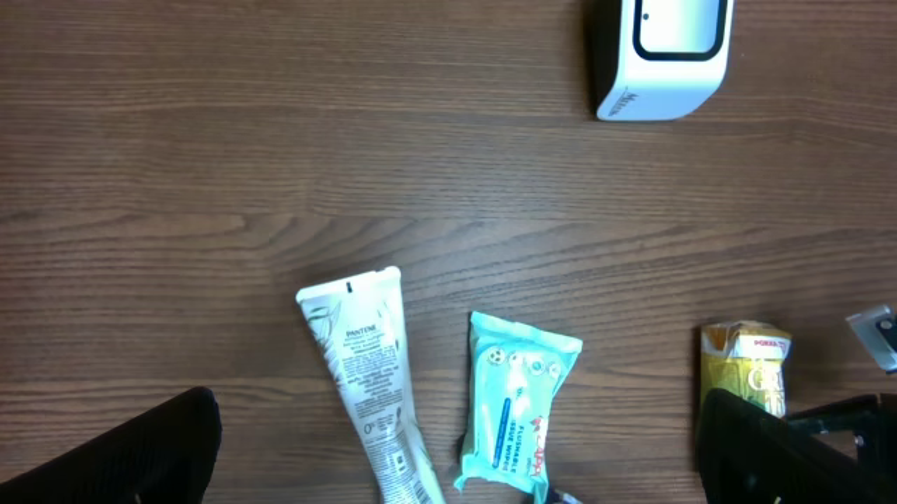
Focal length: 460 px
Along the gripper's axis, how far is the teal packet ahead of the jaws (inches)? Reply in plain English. The remaining forward travel before the fingers are even with the teal packet is 8.1 in.
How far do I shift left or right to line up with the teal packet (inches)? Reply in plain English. The arm's lateral step to align the jaws with the teal packet is 2.3 in right.
